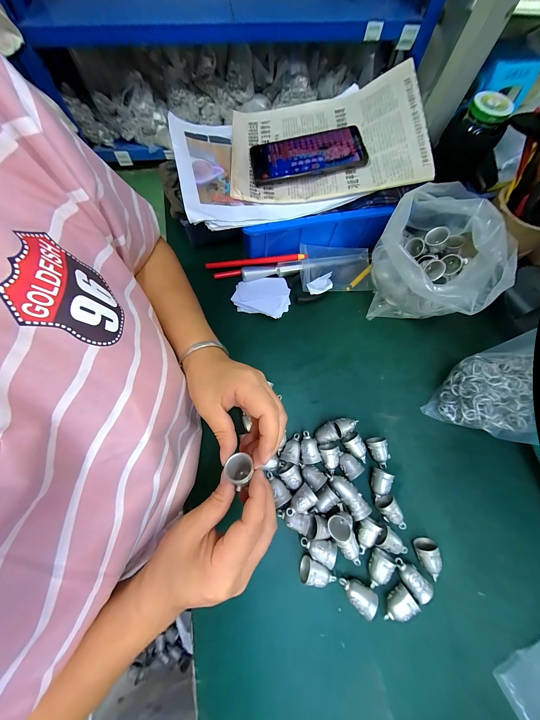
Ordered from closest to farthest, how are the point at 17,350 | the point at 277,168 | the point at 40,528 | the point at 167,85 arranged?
1. the point at 17,350
2. the point at 40,528
3. the point at 277,168
4. the point at 167,85

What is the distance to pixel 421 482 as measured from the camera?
302 millimetres

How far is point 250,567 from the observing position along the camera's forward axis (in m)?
0.175

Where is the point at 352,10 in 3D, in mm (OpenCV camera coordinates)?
(492, -2089, 1377)

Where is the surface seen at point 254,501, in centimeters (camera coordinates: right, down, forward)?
(-1.3, 11.3, 18.5)

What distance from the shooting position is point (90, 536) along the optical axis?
0.534 feet

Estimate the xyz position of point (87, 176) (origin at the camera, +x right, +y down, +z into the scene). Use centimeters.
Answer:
(-11.5, -11.6, 14.6)

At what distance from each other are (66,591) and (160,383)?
0.463ft

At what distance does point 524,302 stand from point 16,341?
60.2 centimetres

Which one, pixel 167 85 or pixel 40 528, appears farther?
pixel 167 85

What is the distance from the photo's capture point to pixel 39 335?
5.00 inches

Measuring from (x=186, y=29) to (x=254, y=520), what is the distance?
2228mm

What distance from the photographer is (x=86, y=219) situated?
0.150 meters

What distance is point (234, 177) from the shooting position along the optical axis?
0.329m

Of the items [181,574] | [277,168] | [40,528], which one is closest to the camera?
[40,528]

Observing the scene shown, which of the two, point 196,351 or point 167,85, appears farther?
point 167,85

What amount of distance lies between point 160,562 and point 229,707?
0.629 feet

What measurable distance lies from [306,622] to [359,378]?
286 millimetres

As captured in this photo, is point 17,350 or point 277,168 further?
point 277,168

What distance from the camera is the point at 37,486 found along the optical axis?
0.132 metres

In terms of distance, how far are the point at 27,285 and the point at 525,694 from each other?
21.66 inches

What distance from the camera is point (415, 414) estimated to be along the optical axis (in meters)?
0.328

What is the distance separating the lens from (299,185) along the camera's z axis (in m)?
0.338
